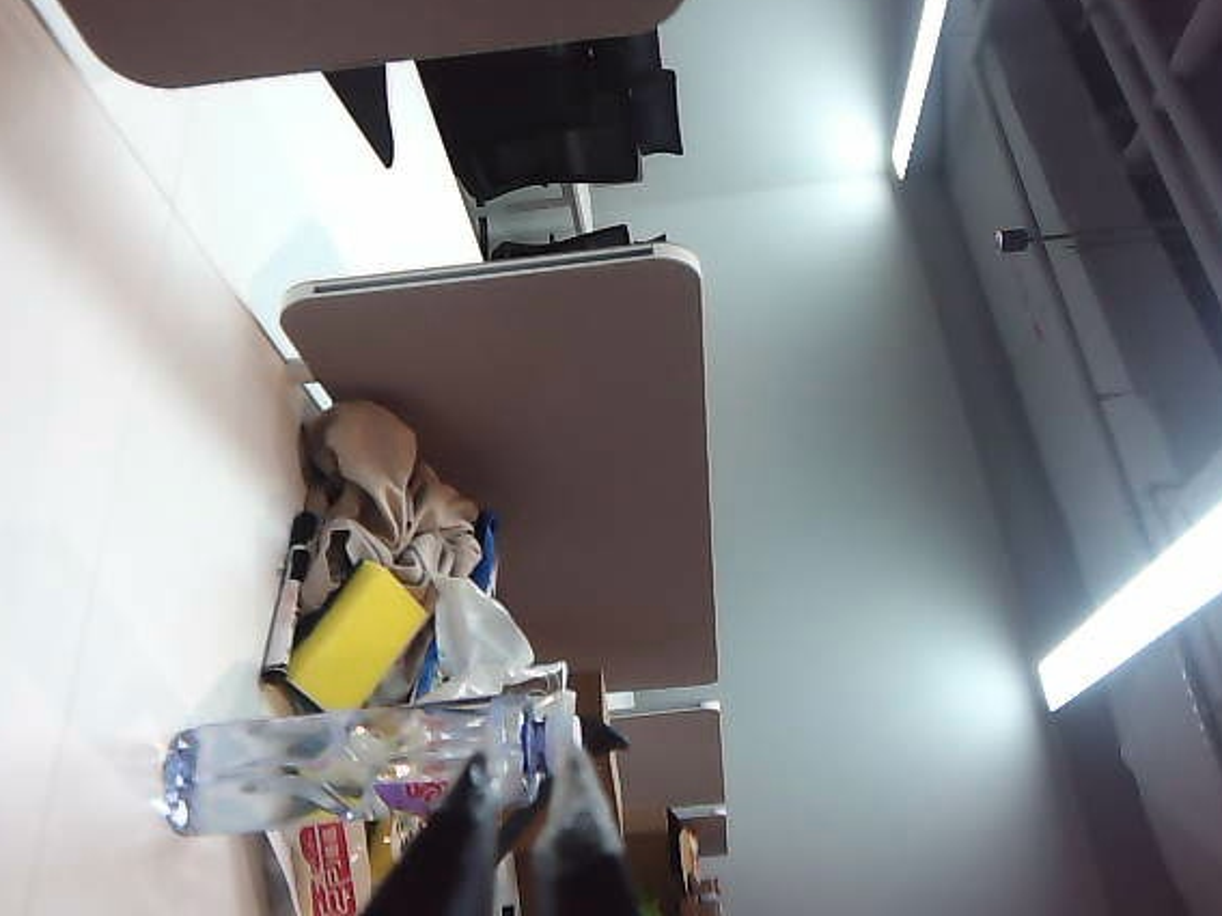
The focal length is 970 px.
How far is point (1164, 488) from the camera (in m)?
3.935
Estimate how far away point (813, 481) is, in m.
5.228
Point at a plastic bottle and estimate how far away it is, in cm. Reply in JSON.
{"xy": [240, 776], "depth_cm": 56.1}
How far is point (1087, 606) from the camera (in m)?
4.784
